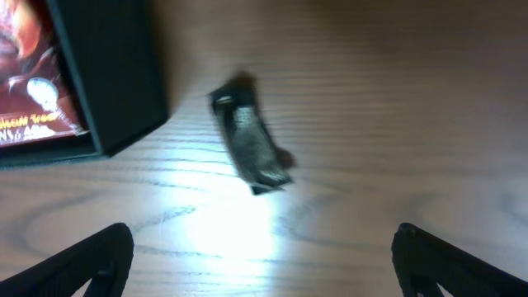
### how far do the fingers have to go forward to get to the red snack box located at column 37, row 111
1.3 in

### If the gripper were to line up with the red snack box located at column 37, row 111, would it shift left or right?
Left

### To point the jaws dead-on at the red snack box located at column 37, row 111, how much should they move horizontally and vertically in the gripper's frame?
Left: 3.6 in; up: 1.5 in

